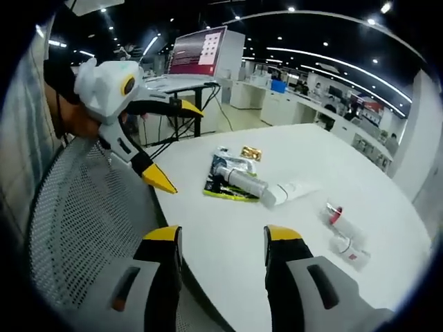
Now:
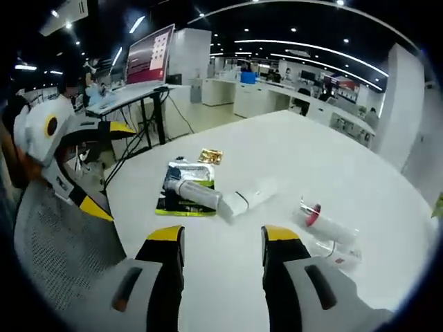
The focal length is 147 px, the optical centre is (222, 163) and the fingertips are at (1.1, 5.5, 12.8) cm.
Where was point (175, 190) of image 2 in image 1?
[224, 176]
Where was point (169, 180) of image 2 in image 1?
[219, 167]
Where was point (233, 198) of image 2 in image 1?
[275, 189]
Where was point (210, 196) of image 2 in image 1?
[256, 185]
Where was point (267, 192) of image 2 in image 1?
[301, 190]
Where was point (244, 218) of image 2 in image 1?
[282, 208]
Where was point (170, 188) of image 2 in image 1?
[219, 174]
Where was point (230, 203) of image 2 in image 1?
[274, 193]
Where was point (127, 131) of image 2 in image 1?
[196, 111]
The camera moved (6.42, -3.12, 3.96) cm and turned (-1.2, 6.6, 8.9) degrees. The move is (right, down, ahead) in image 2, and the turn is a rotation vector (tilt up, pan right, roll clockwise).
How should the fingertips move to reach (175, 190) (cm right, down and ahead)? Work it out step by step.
In image 1: (224, 176)
Lens distortion: small
Corrected for the turn = (224, 176) rotated by (1.2, -6.6, -8.9) degrees = (209, 174)
Disparity in x = 209 - 175 = 34 px
Pixels from centre = 209 - 222 = -13 px
Depth = (focal length * move right - pixels from centre * move ahead) / disparity = (147 * 6.42 - (-13) * 3.96) / 34 = (943.74 - (-51.48)) / 34 = 995.22 / 34 = 29.3 cm
Right of the camera: about -9.9 cm
Down from the camera: about 5.7 cm
Offset = (right, down, depth) - fingertips = (-9.9, 5.7, 29.3) - (1.1, 5.5, 12.8) = (-11.0, 0.2, 16.5) cm
Between the fingers? no
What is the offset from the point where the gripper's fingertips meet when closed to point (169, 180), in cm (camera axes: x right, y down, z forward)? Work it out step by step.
In image 1: (219, 167)
Lens distortion: too large to triangulate
Depth: about 29.6 cm
Right of the camera: about -11.2 cm
Down from the camera: about 3.7 cm
Offset = (right, down, depth) - fingertips = (-11.2, 3.7, 29.6) - (1.1, 5.5, 12.8) = (-12.3, -1.8, 16.8) cm
Between the fingers? no
